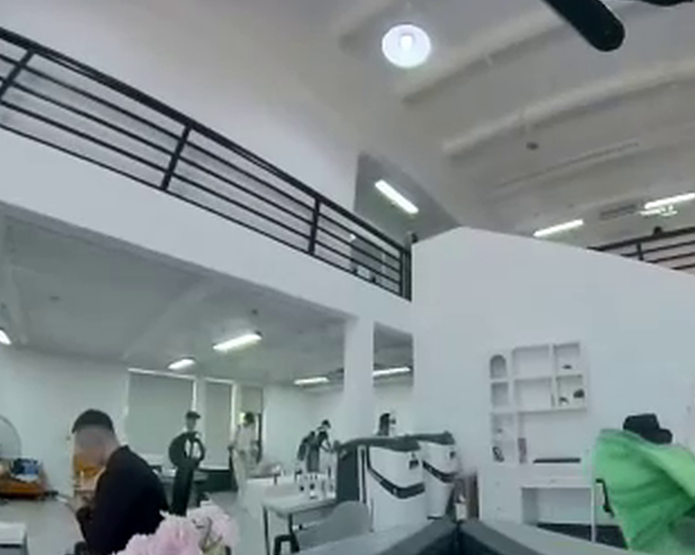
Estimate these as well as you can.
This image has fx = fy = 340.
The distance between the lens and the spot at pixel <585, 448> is 2183 mm.
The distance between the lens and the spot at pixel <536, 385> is 2692 mm.
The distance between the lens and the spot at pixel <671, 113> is 3939 mm.
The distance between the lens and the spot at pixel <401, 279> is 4515 mm.
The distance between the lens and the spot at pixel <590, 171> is 5518 mm.
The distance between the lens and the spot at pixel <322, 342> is 4948 mm.
